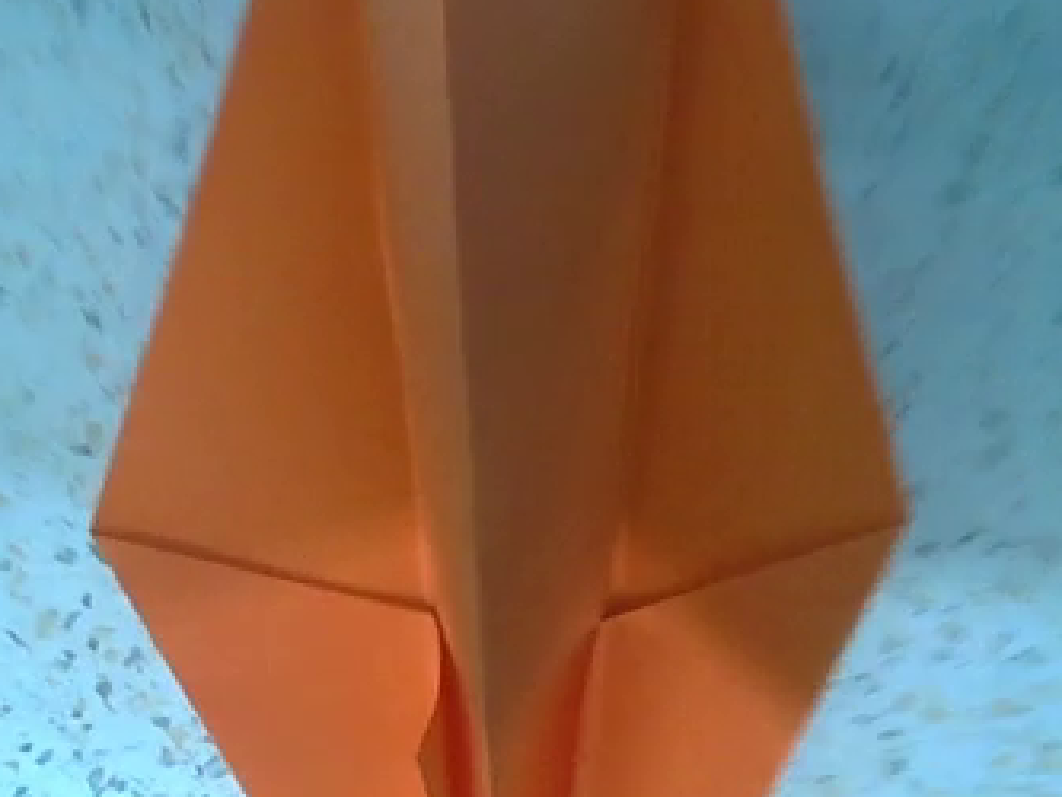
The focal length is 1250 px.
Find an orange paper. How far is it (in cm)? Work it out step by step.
Location: (502, 521)
Edge pixels: (129, 414), (851, 628)
Span in pixels = sqrt((851 - 129)^2 + (628 - 414)^2) = 753 px
Physical span ≈ 10.0 cm
Depth = focal length * physical span / span in pixels = 1250 * 10.0 / 753 = 16.6 cm
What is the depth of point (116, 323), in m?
0.196
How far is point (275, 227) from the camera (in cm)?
17.6
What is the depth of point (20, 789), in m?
0.199
